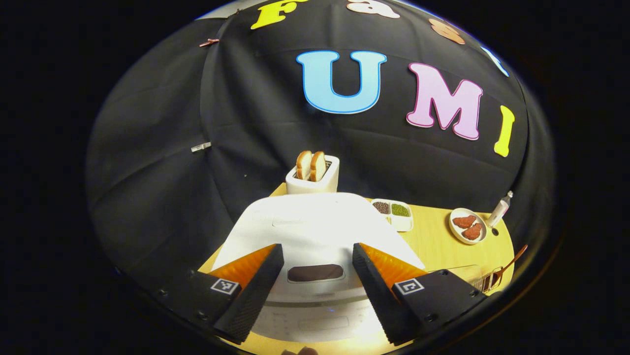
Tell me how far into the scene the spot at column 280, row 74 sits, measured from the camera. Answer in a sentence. The spot at column 280, row 74 is at a depth of 47.3 cm.
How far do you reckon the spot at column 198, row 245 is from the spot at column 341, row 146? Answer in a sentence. Taking depth into account, the spot at column 198, row 245 and the spot at column 341, row 146 are 93.4 cm apart.
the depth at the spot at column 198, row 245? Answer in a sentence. The spot at column 198, row 245 is at a depth of 62.2 cm.
